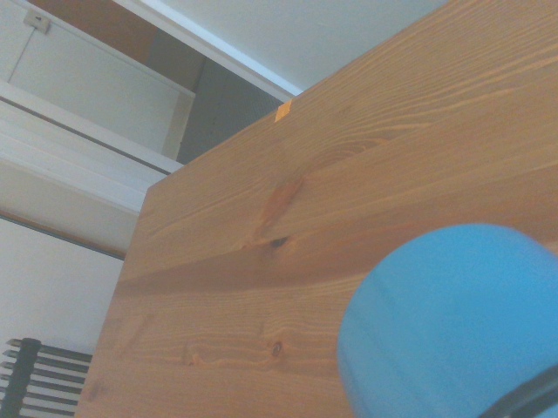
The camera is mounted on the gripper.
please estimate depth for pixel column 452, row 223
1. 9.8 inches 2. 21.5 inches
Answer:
1.
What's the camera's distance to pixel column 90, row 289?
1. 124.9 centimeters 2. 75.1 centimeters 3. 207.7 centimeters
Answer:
3.
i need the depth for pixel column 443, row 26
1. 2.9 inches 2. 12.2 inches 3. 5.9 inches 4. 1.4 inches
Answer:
2.
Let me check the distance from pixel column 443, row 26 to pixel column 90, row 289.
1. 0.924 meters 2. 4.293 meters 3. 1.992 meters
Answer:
3.
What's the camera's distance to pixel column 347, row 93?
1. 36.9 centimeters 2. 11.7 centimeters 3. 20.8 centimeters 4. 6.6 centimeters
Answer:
1.
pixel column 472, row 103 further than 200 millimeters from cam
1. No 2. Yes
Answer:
2.
